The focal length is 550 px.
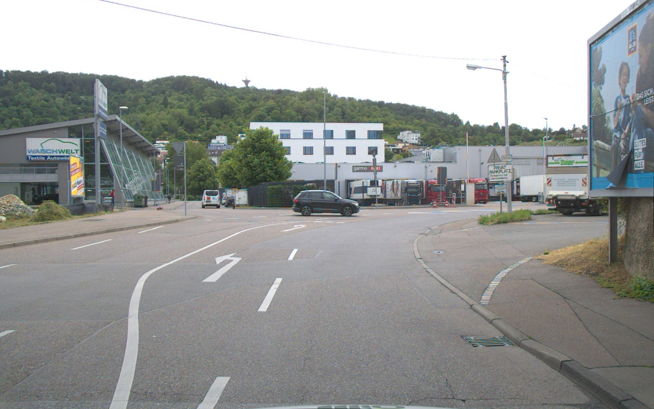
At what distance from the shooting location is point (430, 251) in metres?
15.7

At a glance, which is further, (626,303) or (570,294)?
(570,294)

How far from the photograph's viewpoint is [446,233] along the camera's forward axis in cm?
2283

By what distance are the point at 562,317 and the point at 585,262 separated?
3888 mm

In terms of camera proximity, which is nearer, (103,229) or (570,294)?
(570,294)

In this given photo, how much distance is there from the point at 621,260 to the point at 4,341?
9.20 metres

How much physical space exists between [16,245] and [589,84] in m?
15.8

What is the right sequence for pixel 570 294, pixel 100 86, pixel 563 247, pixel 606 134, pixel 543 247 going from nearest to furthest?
pixel 570 294 < pixel 606 134 < pixel 563 247 < pixel 543 247 < pixel 100 86

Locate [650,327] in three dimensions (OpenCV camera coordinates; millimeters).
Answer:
(3432, 1297, 5932)

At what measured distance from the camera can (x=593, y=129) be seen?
33.9 ft

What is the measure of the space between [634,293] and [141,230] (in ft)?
63.1

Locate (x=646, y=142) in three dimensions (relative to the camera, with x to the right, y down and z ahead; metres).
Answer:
(4.69, -0.83, 8.20)

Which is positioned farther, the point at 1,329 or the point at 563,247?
the point at 563,247

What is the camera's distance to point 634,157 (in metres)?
8.56

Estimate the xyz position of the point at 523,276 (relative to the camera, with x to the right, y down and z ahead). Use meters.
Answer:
(3.50, 1.32, 10.09)

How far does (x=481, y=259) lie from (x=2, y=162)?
57742mm

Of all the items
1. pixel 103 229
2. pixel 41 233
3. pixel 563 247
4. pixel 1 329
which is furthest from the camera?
pixel 103 229

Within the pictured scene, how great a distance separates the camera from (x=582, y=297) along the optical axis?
25.8ft

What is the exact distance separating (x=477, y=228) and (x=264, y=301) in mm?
18004

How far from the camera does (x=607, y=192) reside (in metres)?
9.63

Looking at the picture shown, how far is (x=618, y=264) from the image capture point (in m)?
9.34

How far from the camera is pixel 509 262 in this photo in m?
12.5

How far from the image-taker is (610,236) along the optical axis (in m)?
11.2
